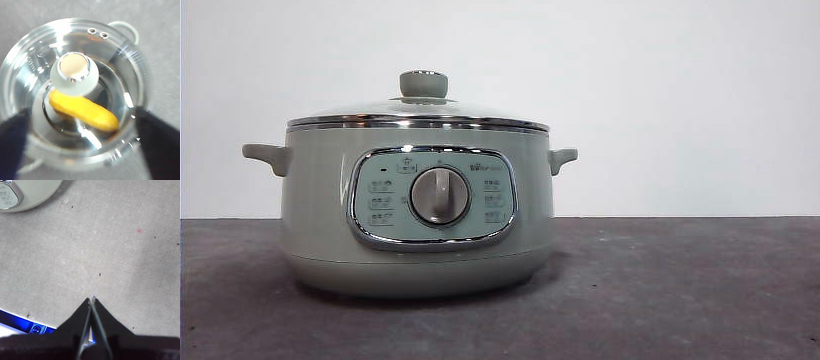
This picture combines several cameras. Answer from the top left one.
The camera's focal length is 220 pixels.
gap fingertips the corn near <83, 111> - 0.26 metres
